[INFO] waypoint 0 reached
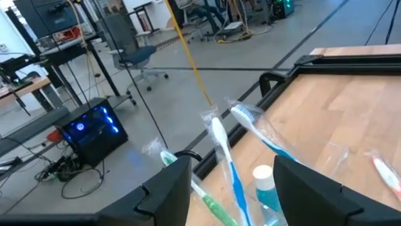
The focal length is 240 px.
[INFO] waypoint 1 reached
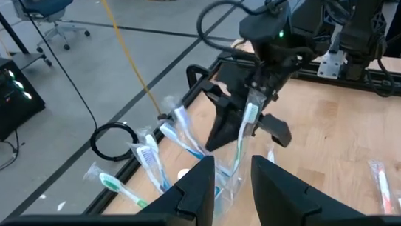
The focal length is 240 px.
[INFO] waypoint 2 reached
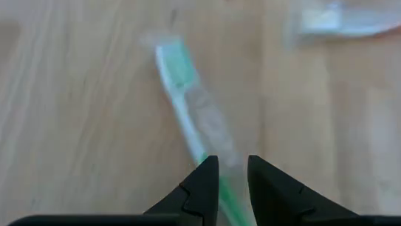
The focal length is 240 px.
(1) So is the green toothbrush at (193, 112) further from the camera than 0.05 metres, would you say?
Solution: Yes.
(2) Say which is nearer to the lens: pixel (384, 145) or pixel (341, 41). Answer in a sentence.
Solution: From the camera's viewpoint, the closer of pixel (384, 145) and pixel (341, 41) is pixel (384, 145).
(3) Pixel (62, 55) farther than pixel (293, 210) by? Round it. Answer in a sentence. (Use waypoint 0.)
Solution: The additional distance from the camera to pixel (62, 55), beyond pixel (293, 210), is 2.6 metres.
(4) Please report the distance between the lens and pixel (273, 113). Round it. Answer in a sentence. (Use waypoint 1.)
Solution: The depth of pixel (273, 113) is 0.6 metres.
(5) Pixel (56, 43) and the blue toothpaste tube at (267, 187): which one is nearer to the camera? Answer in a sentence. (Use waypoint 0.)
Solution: Of pixel (56, 43) and the blue toothpaste tube at (267, 187), the one in front from the camera's view is the blue toothpaste tube at (267, 187).
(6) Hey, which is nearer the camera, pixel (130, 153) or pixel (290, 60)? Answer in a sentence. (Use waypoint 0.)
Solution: Looking at pixel (130, 153) and pixel (290, 60), what sits nearer the lens is pixel (130, 153).
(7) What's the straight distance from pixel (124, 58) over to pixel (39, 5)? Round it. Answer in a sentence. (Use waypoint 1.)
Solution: The distance of pixel (124, 58) from pixel (39, 5) is about 1.2 metres.
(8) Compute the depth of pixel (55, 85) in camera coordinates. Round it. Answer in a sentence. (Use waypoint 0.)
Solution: Seen from the camera, pixel (55, 85) lies at a depth of 2.7 metres.
